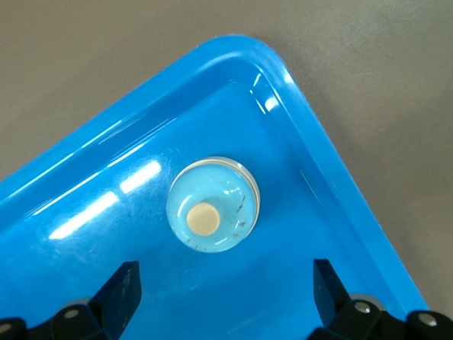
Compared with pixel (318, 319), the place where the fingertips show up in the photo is higher.
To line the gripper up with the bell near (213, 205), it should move 0 inches to the left and 1 inch up.
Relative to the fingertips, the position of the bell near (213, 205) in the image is higher.
